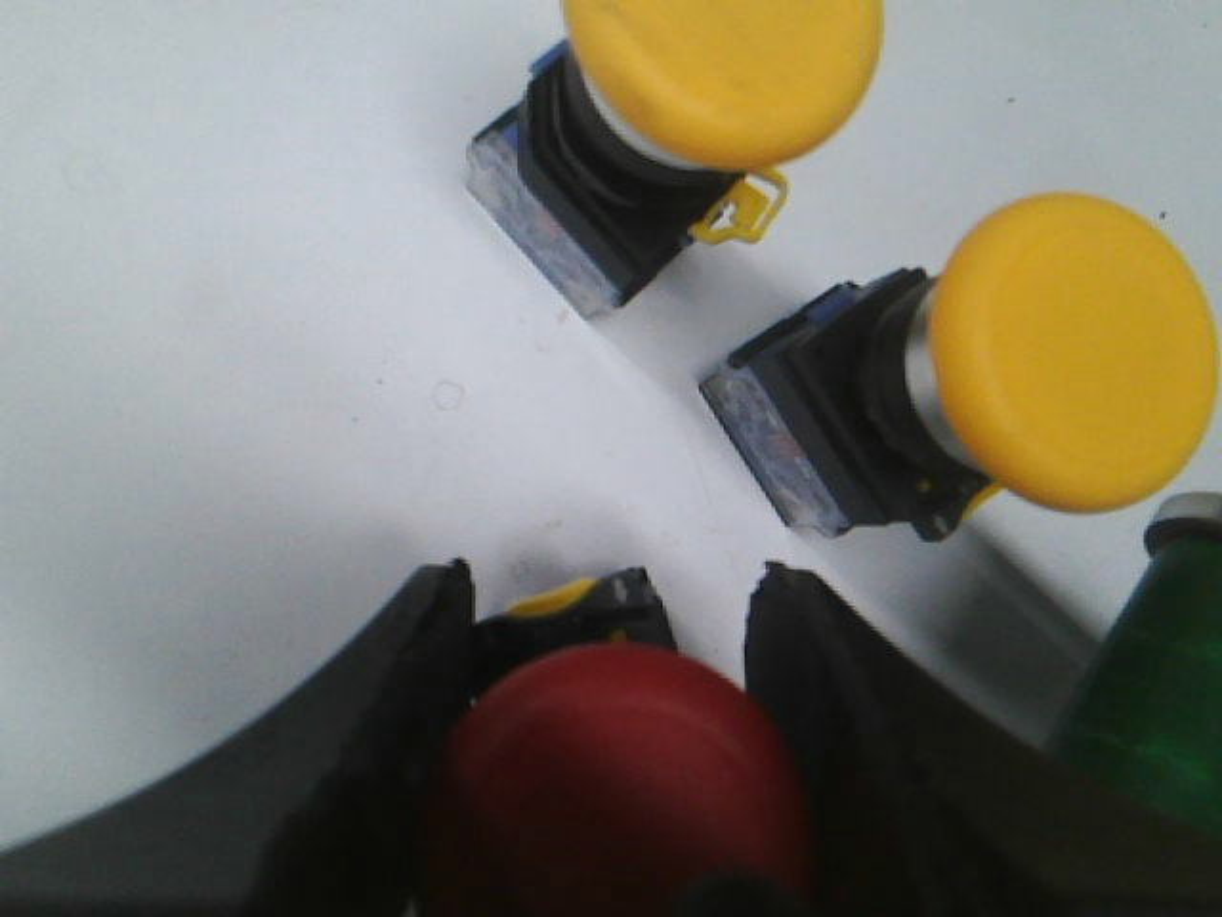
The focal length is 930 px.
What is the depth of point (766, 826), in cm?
9.4
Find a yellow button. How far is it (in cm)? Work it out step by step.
Pixel: (736, 85)
Endpoints: (594, 85), (867, 85)
Span in the image = 867 - 594 = 273 px
Real span: about 3.2 cm
Distance = focal length * real span / span in the image = 930 * 3.2 / 273 = 10.9 cm
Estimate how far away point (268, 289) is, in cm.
15.9
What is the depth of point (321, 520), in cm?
15.6
